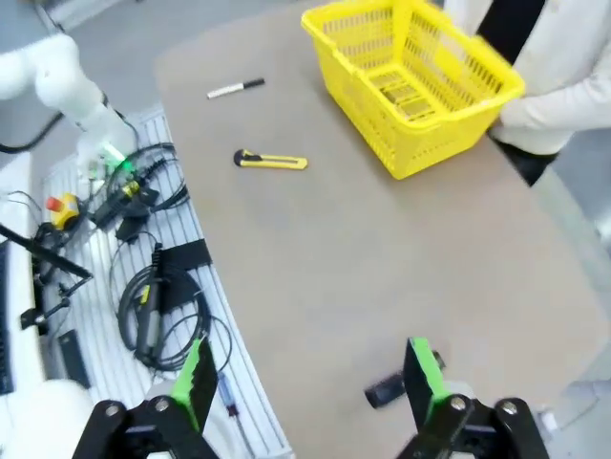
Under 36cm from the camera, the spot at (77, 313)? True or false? False
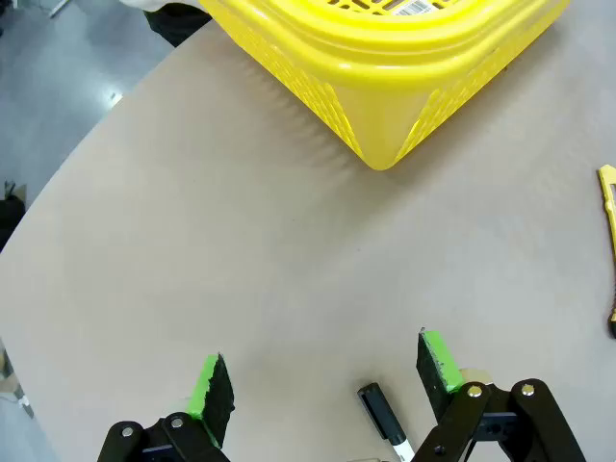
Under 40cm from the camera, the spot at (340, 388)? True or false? True
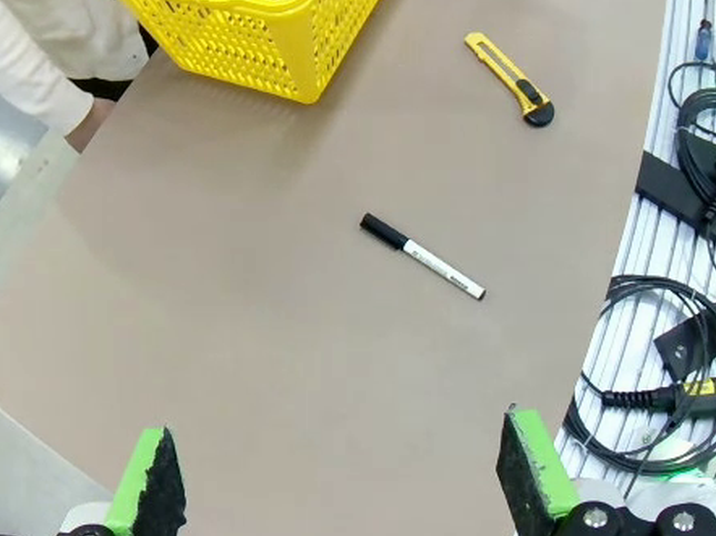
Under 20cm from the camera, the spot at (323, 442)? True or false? False
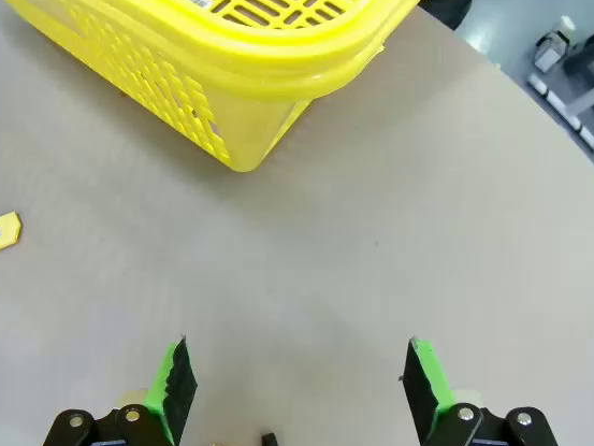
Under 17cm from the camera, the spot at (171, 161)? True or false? False
